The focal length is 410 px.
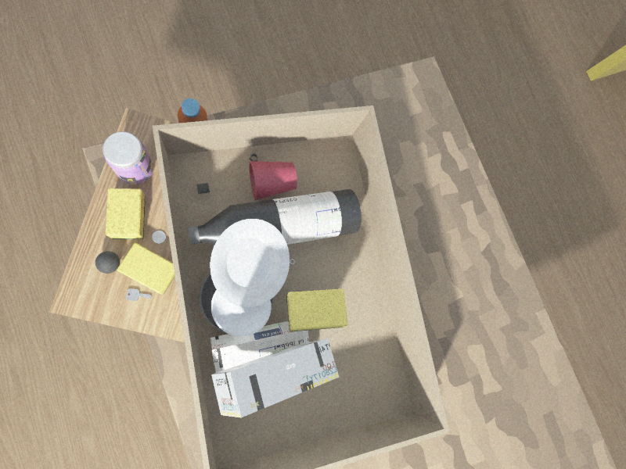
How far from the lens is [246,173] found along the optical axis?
0.822m

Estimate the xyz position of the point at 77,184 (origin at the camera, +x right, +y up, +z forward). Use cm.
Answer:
(-76.4, 16.1, 132.2)

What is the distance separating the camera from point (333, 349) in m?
0.795

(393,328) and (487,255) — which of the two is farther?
(487,255)

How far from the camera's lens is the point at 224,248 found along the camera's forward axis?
0.654 m

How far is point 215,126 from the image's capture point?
2.339 feet

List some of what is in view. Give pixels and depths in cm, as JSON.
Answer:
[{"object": "sponge", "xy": [316, 309], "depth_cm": 70.2}, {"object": "ball", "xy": [107, 262], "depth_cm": 70.5}]

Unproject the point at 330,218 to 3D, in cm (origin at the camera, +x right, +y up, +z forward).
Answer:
(3.2, 2.9, 74.9)

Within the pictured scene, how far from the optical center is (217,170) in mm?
811

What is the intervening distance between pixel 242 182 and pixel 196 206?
0.336 feet

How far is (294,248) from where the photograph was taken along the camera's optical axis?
2.674 ft

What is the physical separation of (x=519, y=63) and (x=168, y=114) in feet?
4.908

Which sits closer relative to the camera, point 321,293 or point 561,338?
point 321,293

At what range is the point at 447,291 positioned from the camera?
0.870m

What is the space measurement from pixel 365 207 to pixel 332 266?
0.477 ft

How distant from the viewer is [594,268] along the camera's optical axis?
5.505 ft

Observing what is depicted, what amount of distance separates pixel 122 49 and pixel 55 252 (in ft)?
2.413
